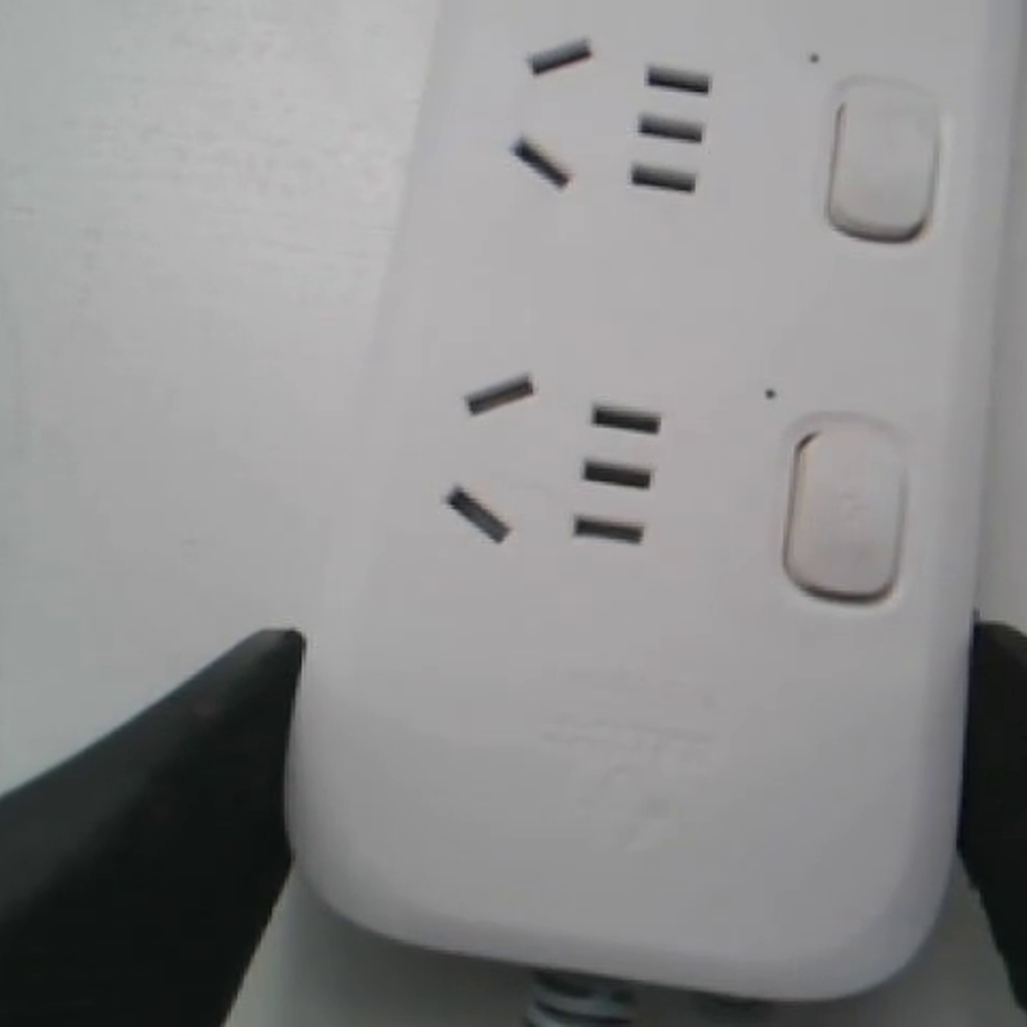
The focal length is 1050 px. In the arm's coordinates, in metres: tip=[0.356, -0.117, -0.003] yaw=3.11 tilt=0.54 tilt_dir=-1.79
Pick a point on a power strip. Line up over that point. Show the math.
Power strip: at (634, 700)
Where the gripper would land: (637, 746)
Error right in the picture: about -0.003 m
Error up in the picture: about 0.006 m
Picture right, in the arm's axes = (cos(yaw), sin(yaw)) = (cos(3.11), sin(3.11)) = (-1.000, 0.032)
Picture up, in the arm's axes = (-sin(yaw), cos(yaw)) = (-0.032, -1.000)
Move = error right * picture right + error up * picture up = -0.003 * (-1.000, 0.032) + 0.006 * (-0.032, -1.000) = (0.003, -0.006) m
Target = tip + move = (0.356, -0.117) + (0.003, -0.006) = (0.359, -0.123) m
Length of the move = sqrt(0.003^2 + (-0.006)^2) = 0.007 m
Lined up to begin with (within 0.02 m)? 0.007 < 0.02, so yes
